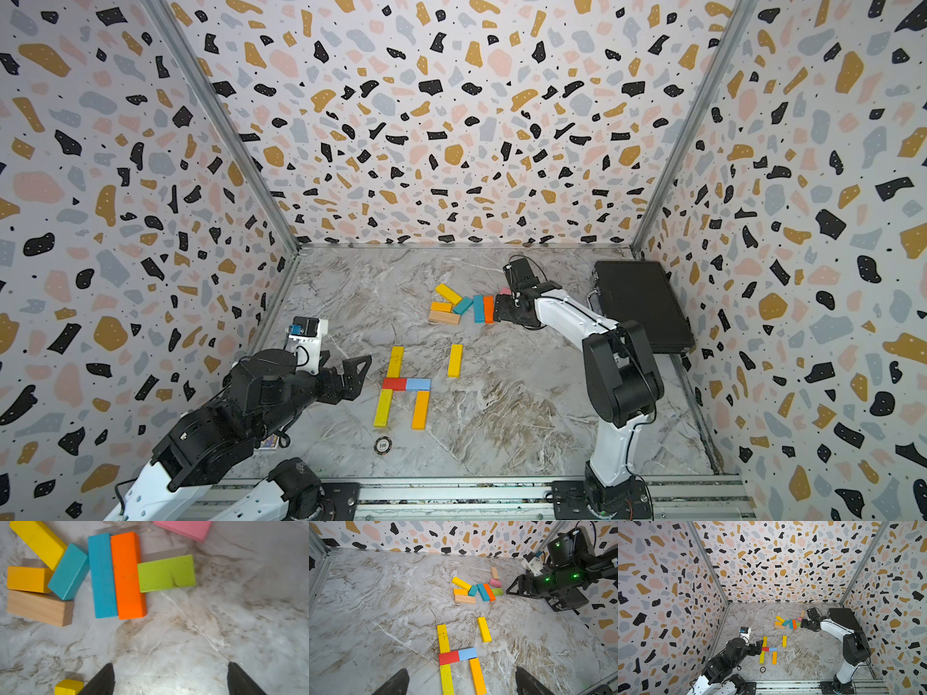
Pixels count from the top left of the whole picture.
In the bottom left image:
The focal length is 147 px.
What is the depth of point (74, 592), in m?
0.185
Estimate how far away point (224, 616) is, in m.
0.155
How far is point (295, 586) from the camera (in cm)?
14.2
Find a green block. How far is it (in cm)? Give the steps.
Position in the image: (166, 573)
Opposite edges: (138, 577), (194, 570)
Apparent span = sqrt((194 - 138)^2 + (577 - 570)^2) = 56 px
Real span: about 5.9 cm
Depth = focal length * real span / apparent span = 147 * 5.9 / 56 = 15.5 cm
